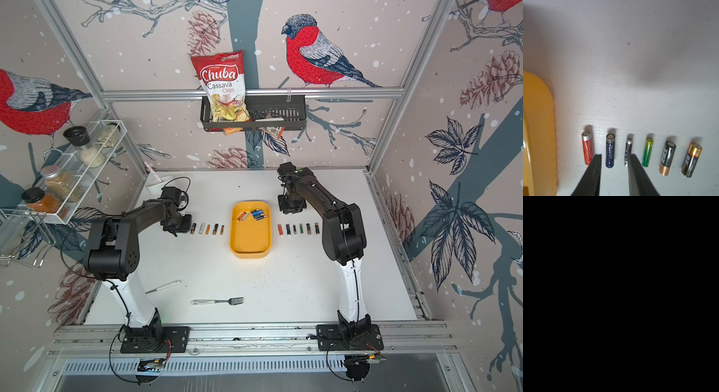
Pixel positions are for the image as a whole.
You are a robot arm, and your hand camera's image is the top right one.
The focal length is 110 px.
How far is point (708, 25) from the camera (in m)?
0.12
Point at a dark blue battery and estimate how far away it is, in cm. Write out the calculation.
Position in the image: (610, 148)
Endpoints: (609, 168), (610, 133)
Apparent size = √((610 − 609)² + (168 − 133)²) = 35 px
Real size ≈ 5.1 cm
Distance = focal length × real size ÷ apparent size = 110 × 5.1 ÷ 35 = 16.0 cm
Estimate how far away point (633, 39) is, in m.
0.13
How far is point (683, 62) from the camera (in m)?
0.14
